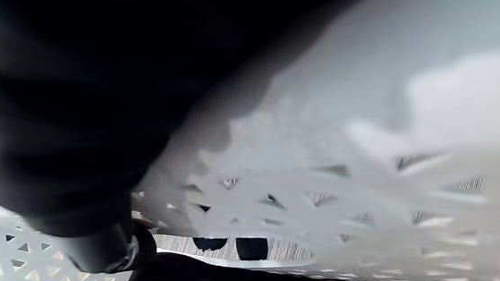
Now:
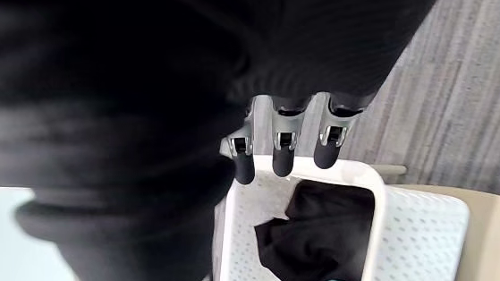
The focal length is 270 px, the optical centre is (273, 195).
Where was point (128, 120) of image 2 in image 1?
on the gripper
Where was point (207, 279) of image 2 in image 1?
on the gripper
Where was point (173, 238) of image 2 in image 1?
on the gripper
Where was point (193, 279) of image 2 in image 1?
on the gripper
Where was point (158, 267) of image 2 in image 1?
on the gripper
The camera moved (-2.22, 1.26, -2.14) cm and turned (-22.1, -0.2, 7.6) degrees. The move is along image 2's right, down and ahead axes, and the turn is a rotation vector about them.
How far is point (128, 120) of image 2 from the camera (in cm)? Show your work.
Match in image 1: it moves with the camera, so can't triangulate
Estimated depth ≈ 4.4 cm
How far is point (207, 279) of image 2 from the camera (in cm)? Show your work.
Match in image 1: it moves with the camera, so can't triangulate
Estimated depth ≈ 7.6 cm
